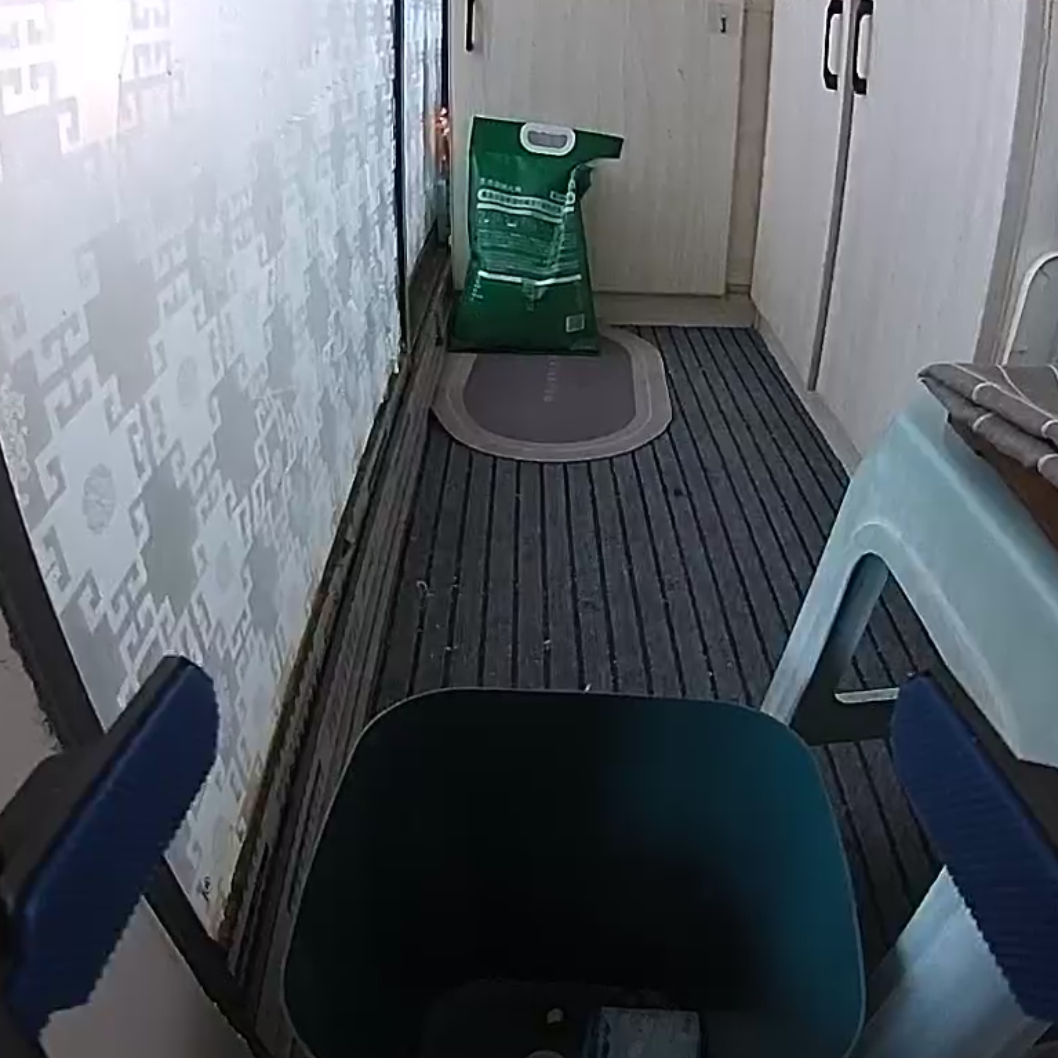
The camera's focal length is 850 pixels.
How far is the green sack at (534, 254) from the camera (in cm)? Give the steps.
Actual span ≈ 41.3 cm
Edges: (525, 351), (547, 124)
Apparent span = √((547 − 525)² + (351 − 124)²) = 228 px
Distance = focal length × actual span ÷ apparent span = 850 × 41.3 ÷ 228 = 154.0 cm
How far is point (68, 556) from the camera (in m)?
0.283
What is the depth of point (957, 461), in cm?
33.5
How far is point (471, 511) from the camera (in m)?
1.062
